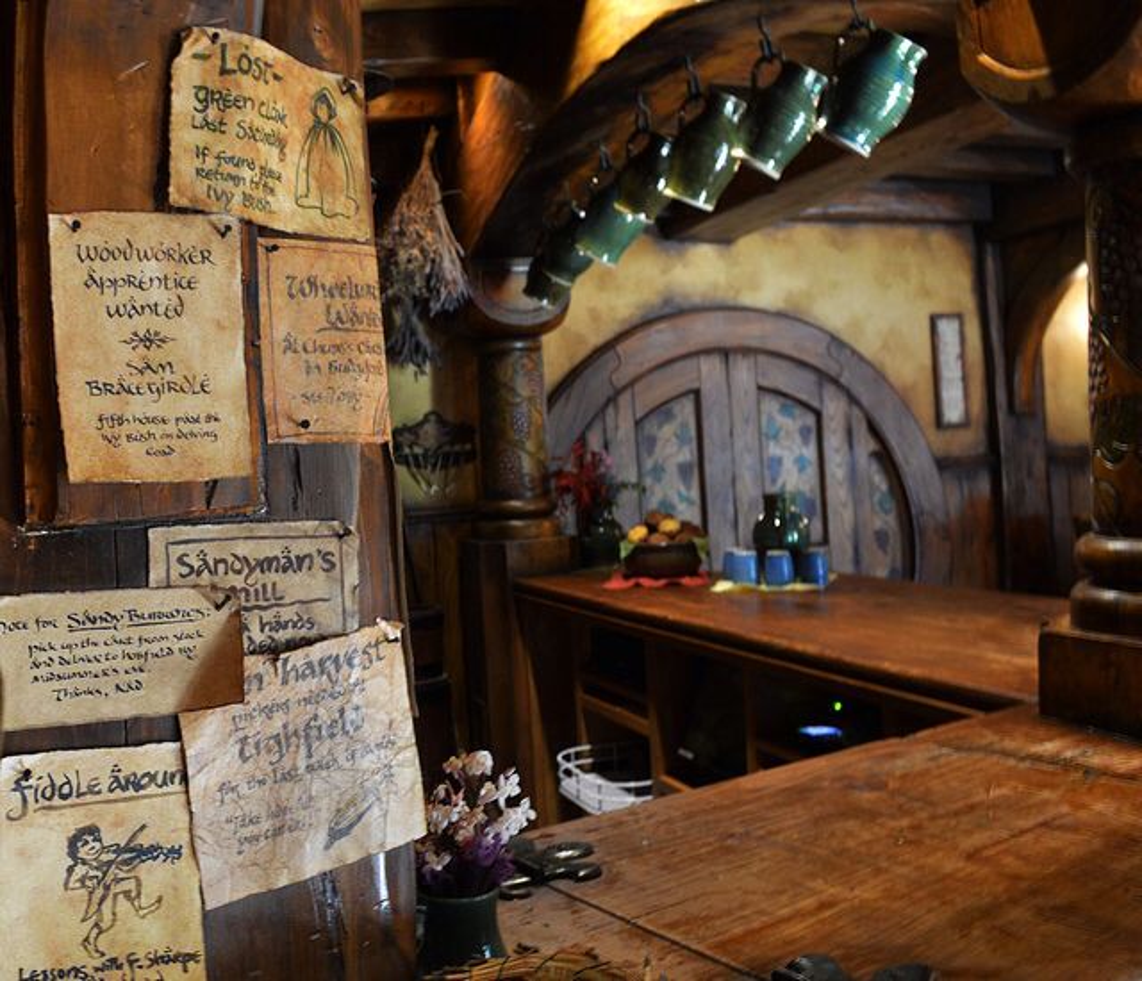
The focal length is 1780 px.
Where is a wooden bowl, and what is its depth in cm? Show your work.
Position in the image: (664, 560)
Opposite edges: (623, 564), (700, 559)
Apparent span = √((700 − 623)² + (564 − 559)²) = 77 px
Actual span ≈ 18.1 cm
Depth = focal length × actual span ÷ apparent span = 1780 × 18.1 ÷ 77 = 418.4 cm
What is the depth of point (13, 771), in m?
1.78
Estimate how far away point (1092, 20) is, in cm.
245.8
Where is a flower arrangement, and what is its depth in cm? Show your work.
Position in the image: (470, 828)
Opposite edges: (448, 896), (491, 755)
Apparent span = √((491 − 448)² + (896 − 755)²) = 147 px
Actual span ≈ 16.6 cm
Depth = focal length × actual span ÷ apparent span = 1780 × 16.6 ÷ 147 = 201.0 cm
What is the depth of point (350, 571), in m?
1.89
